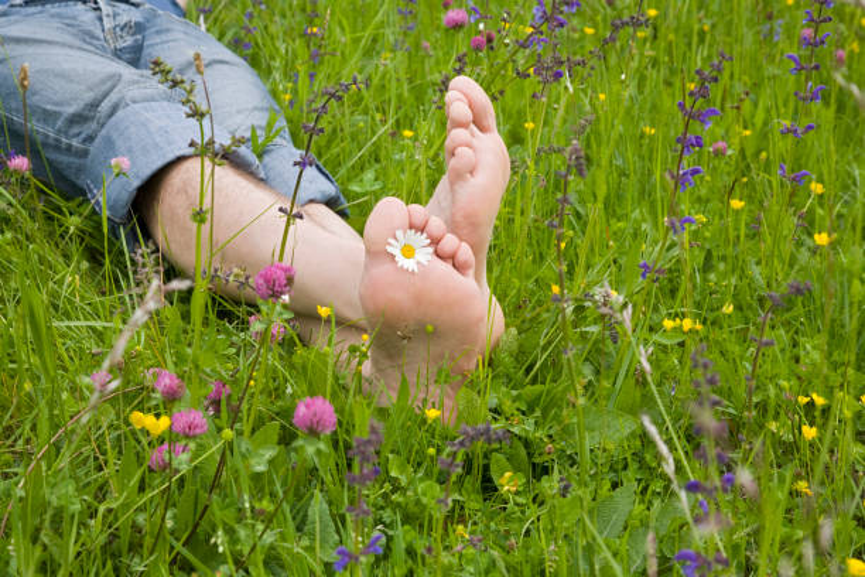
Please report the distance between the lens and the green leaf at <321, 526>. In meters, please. 1.12 m
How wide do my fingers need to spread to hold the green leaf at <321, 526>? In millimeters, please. 25 mm
